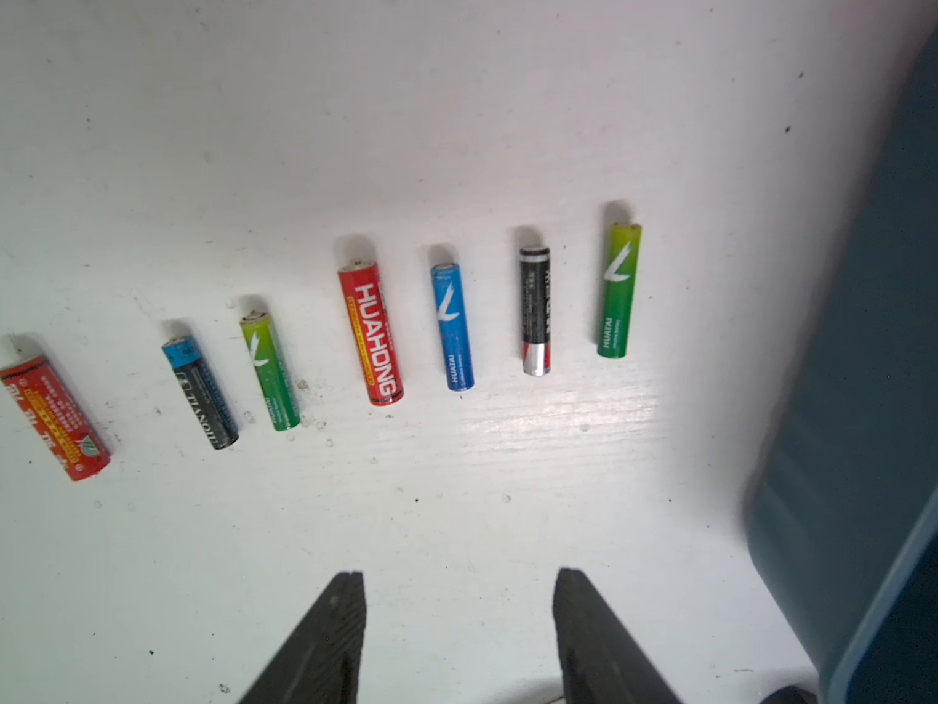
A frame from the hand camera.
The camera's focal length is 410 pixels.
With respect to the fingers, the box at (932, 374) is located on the right.
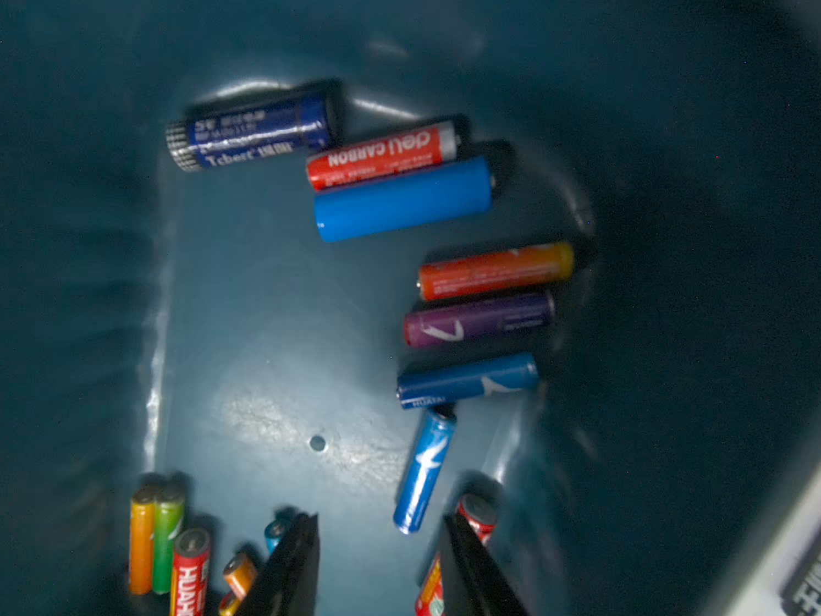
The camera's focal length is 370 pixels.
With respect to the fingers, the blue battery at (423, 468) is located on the right.
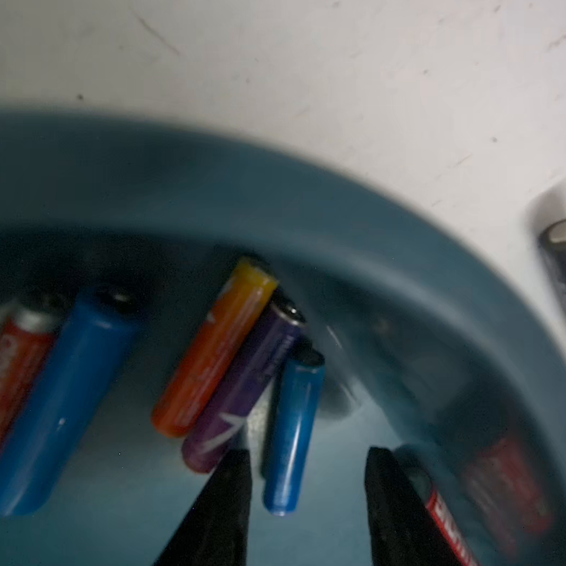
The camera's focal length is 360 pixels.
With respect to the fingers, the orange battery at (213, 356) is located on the left.
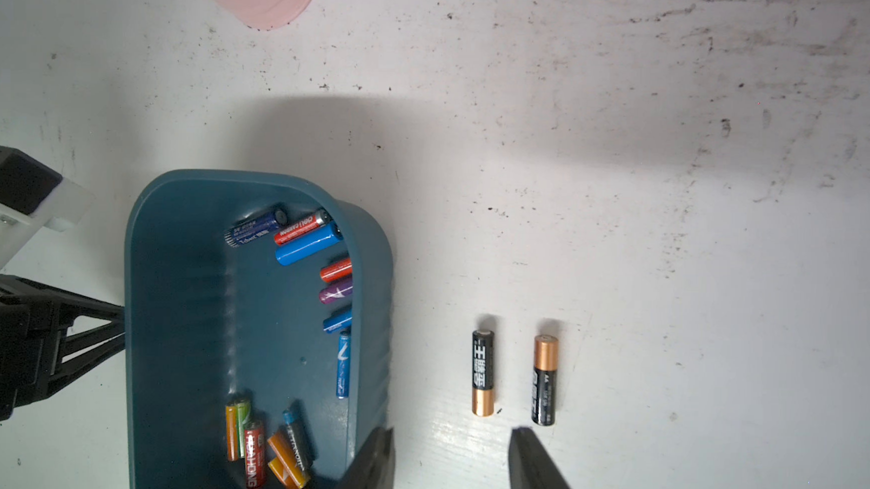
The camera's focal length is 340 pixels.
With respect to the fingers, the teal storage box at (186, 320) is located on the left.
